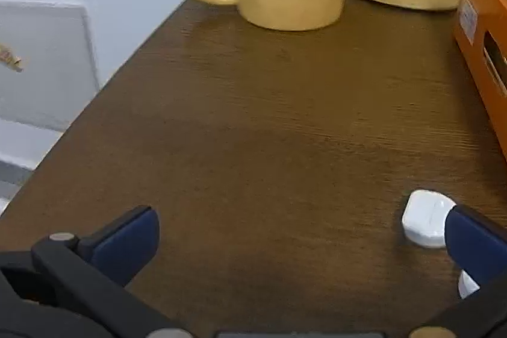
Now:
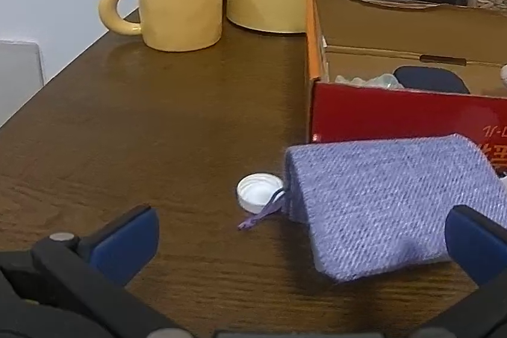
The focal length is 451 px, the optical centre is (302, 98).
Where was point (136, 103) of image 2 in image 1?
[252, 114]
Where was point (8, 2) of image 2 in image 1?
out of view
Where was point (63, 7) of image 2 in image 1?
out of view
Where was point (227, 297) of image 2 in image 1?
out of view
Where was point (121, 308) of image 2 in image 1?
on the gripper
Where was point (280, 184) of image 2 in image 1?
out of view
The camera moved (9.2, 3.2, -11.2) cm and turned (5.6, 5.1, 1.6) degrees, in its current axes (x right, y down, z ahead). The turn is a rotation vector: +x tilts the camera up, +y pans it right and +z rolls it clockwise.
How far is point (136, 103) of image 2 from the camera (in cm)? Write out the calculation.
Match in image 1: (252, 114)
Lens distortion: too large to triangulate
Depth by eye ≈ 37.6 cm
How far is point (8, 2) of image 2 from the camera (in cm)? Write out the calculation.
Match in image 1: out of view, so can't triangulate
Depth by eye ≈ 82.3 cm
